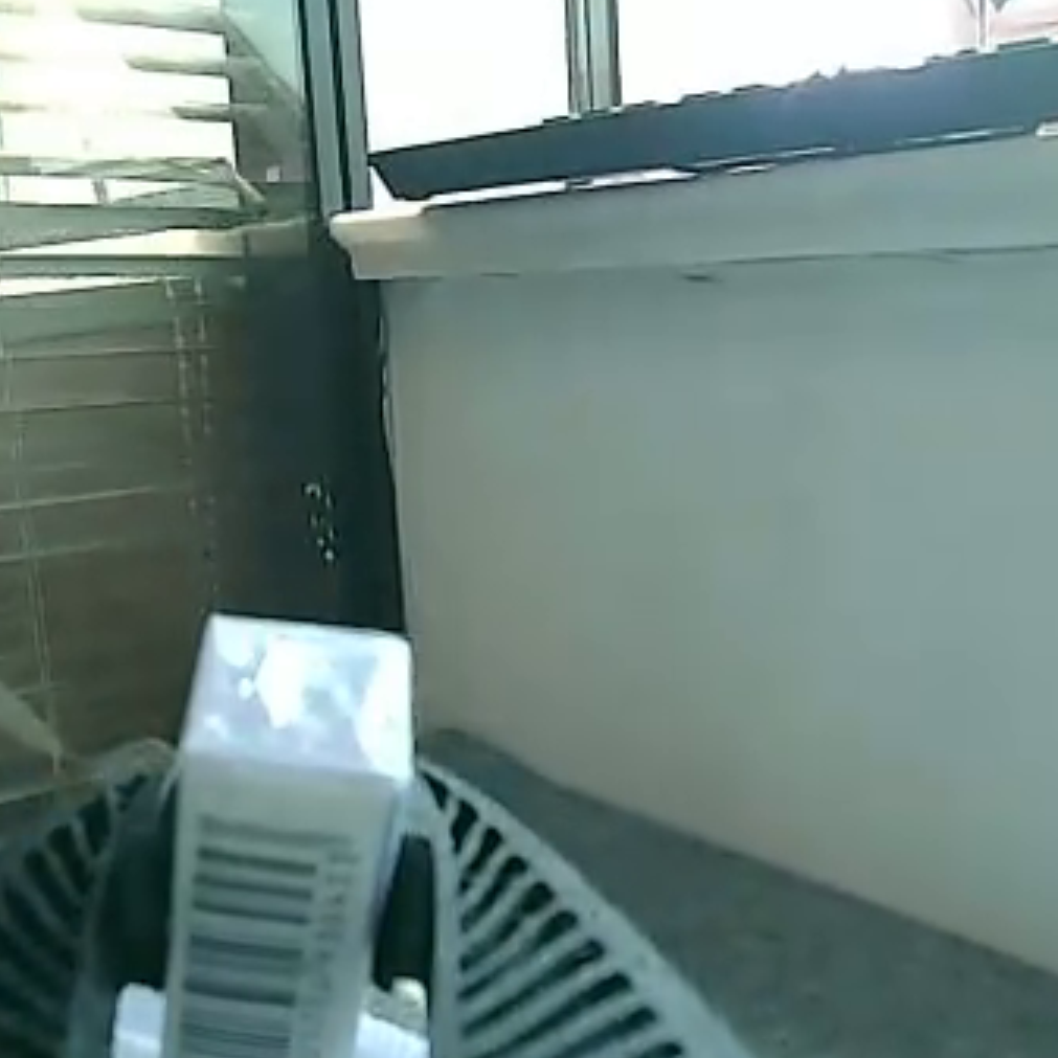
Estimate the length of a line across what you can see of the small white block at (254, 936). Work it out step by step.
Real span ≈ 1.6 cm
Endpoints: (170, 927), (372, 949)
Span in the image = √((372 - 170)² + (949 - 927)²) = 203 px
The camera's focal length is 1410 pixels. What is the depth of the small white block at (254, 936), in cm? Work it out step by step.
Depth = focal length · real span / span in the image = 1410 · 1.6 / 203 = 11.1 cm
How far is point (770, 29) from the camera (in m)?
0.860
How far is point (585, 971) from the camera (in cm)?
9.8
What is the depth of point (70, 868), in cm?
10.7
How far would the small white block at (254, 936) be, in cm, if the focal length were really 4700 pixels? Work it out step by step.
Depth = focal length · real span / span in the image = 4700 · 1.6 / 203 = 37.0 cm
